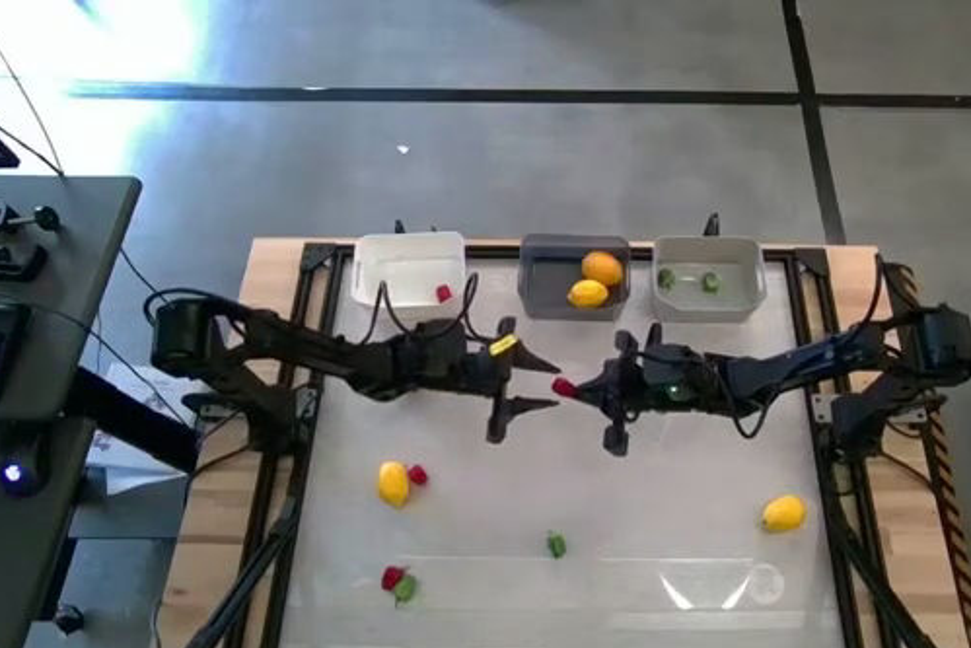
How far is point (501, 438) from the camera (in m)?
0.85
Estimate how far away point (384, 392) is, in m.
0.84
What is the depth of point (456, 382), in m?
0.87
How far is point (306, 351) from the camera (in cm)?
74.4
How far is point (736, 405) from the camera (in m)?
0.82
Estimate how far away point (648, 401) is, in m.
0.86
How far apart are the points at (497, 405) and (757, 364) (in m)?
0.36
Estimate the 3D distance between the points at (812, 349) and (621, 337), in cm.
27.1
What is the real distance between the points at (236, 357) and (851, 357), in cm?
69.8
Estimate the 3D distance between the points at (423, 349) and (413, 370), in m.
0.05
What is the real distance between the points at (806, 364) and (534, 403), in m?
0.37
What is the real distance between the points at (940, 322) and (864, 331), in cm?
7.9
